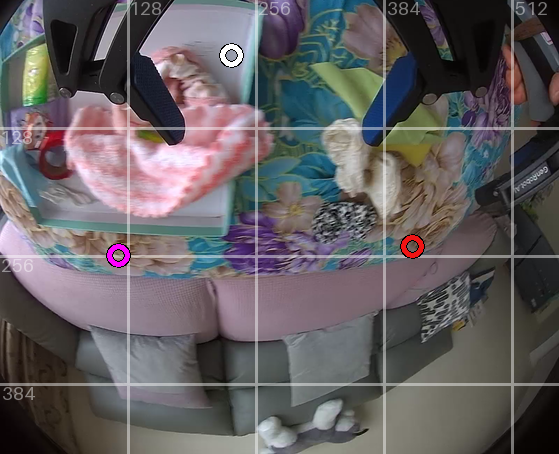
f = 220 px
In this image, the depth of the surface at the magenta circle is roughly 27.2 centimeters.
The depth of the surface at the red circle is 42.9 centimeters.
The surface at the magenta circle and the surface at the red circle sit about 59.8 centimeters from each other.
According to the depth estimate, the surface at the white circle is 14.7 centimeters from the camera.
